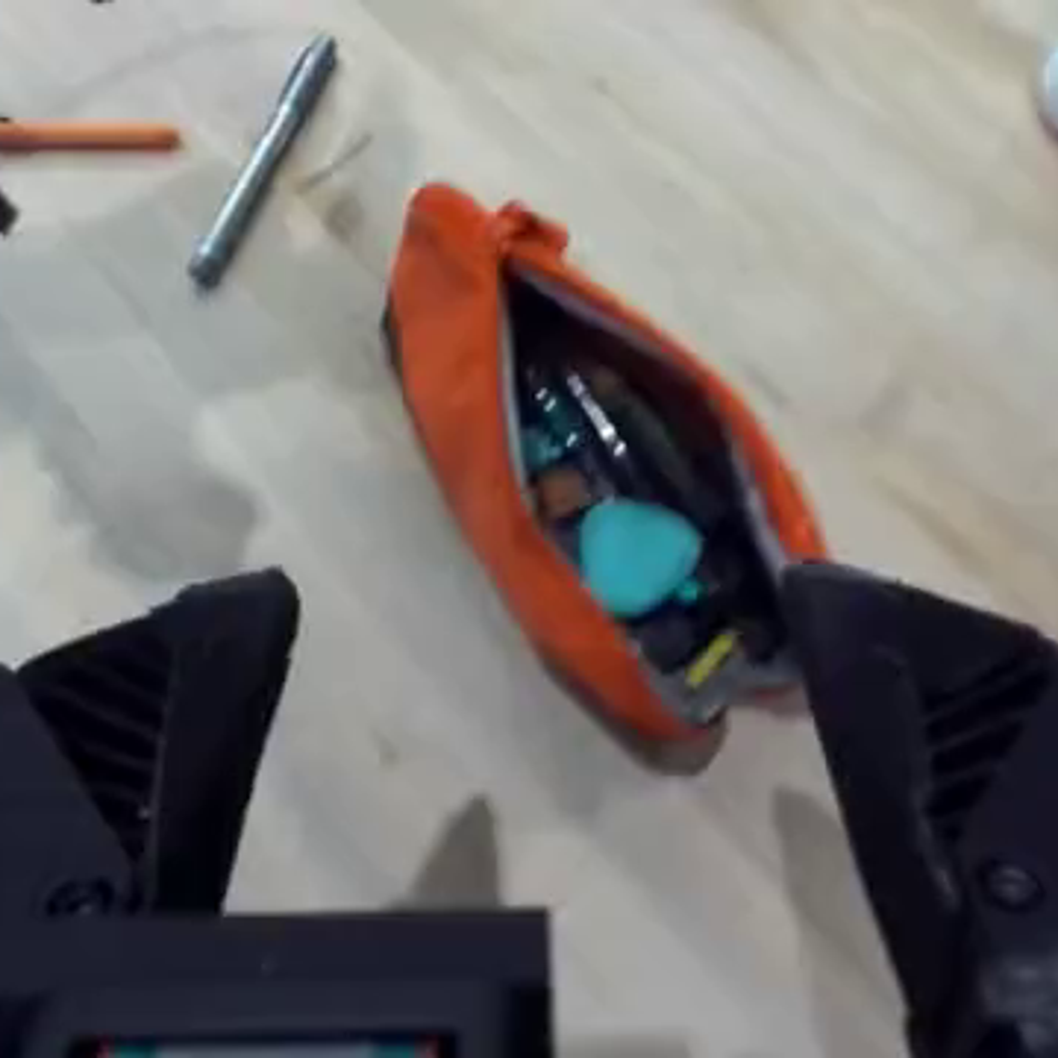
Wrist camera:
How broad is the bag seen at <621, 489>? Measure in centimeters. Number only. 10.0
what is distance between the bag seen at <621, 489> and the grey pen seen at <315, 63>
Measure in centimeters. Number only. 27.2
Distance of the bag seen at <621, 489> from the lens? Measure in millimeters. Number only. 390
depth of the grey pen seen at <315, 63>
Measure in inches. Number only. 20.0
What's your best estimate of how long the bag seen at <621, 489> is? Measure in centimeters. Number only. 21.8
